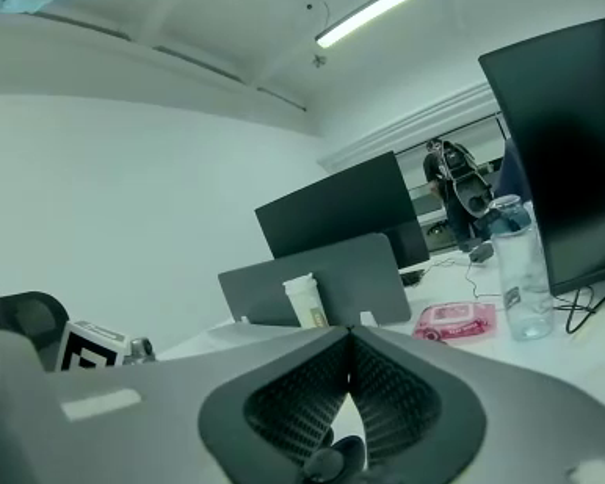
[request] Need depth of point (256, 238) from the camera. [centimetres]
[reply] approx. 237.6 centimetres
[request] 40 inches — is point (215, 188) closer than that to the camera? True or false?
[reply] false
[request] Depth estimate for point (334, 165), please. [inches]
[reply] approx. 142.2 inches
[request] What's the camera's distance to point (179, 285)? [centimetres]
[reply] approx. 175.7 centimetres
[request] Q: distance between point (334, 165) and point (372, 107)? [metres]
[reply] approx. 1.077 metres
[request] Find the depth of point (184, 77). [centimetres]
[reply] approx. 220.5 centimetres
